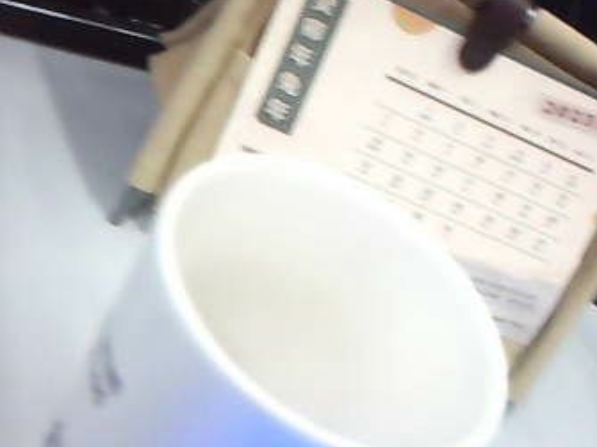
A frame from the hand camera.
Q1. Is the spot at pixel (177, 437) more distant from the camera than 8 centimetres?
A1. yes

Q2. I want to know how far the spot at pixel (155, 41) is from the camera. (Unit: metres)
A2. about 0.418 metres

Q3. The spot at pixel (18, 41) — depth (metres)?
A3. about 0.396 metres

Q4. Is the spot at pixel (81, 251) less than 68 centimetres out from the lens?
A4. yes

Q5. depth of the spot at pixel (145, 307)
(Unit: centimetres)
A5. about 15.5 centimetres

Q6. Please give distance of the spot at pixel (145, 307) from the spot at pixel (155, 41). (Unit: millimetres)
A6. about 287 millimetres

